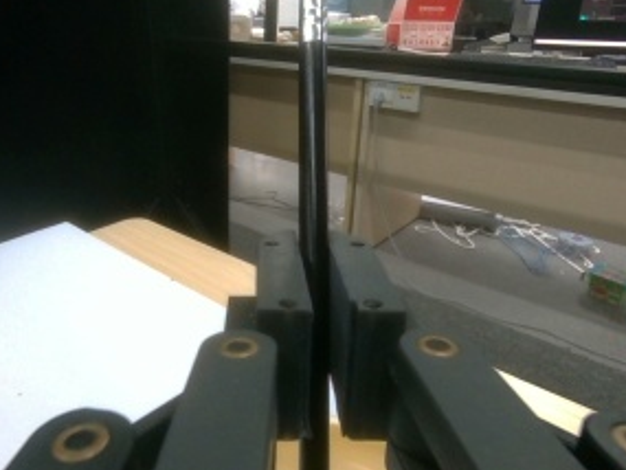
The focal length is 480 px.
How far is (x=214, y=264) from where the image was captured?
48.7cm

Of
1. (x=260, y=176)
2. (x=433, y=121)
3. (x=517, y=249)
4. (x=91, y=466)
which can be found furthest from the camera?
(x=260, y=176)

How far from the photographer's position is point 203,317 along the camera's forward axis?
1.241ft

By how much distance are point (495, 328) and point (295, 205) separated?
1009 millimetres

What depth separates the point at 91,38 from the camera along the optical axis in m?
0.90

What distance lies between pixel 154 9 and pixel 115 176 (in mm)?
378

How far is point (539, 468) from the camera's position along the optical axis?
50 mm

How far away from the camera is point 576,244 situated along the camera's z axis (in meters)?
1.97

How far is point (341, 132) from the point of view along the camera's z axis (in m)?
1.46

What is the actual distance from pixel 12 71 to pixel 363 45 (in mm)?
958

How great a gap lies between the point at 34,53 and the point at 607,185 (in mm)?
1292

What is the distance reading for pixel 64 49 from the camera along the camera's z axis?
2.779 ft

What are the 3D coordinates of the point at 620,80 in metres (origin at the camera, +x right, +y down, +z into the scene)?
(0.531, -0.269, 0.888)

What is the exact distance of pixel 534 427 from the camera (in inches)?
2.24

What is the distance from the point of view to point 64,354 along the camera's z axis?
12.82 inches

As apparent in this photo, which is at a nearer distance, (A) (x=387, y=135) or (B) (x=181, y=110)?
(B) (x=181, y=110)

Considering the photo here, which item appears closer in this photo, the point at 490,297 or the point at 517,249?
the point at 490,297

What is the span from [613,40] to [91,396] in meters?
1.51

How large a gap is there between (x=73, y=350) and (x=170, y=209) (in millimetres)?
887

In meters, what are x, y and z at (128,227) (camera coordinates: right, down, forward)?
(-0.221, -0.009, 0.549)

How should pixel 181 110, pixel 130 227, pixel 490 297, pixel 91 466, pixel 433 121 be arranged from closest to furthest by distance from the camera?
pixel 91 466
pixel 130 227
pixel 181 110
pixel 433 121
pixel 490 297

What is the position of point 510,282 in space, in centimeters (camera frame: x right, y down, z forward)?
(66.2, 16.1, 168.6)
